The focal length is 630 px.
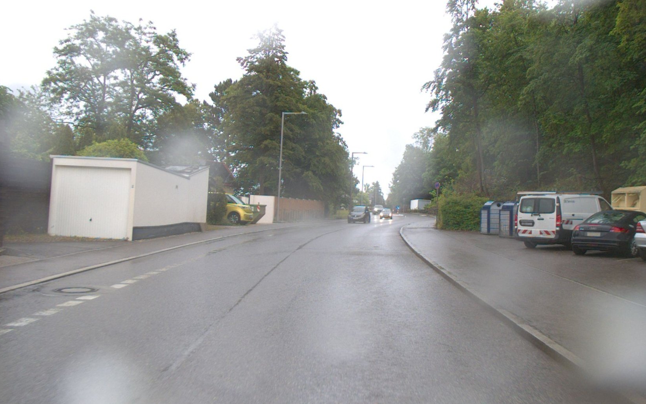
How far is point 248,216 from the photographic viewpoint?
39027 mm

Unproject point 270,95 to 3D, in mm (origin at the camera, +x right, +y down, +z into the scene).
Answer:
(-5332, -10288, 64462)

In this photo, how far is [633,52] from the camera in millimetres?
28088

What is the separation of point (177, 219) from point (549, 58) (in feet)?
74.8

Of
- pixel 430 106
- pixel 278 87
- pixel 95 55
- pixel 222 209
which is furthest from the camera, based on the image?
pixel 278 87

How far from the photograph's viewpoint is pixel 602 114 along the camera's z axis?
126ft

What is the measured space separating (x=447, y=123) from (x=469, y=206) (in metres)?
7.35

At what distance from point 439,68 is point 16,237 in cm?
3141

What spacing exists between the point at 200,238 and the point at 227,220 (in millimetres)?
13588

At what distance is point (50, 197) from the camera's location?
21.2 metres

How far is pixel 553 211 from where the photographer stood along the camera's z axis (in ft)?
69.2

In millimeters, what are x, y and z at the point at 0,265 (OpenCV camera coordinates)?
(-6407, 1217, 12754)

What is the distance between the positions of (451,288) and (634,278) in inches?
159

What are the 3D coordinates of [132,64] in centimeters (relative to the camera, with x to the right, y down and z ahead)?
(-1383, -951, 4621)

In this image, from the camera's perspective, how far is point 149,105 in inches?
1894

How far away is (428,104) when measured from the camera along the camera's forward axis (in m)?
44.5

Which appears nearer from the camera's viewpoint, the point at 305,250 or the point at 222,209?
the point at 305,250

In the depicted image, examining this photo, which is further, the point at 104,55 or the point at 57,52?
the point at 57,52

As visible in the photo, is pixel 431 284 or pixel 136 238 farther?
pixel 136 238

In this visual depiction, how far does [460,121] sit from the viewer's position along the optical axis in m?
43.0

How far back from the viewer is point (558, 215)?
21047 mm

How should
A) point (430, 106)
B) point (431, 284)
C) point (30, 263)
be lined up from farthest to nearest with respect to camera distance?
point (430, 106) → point (30, 263) → point (431, 284)

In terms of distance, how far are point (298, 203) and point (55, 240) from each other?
125 ft
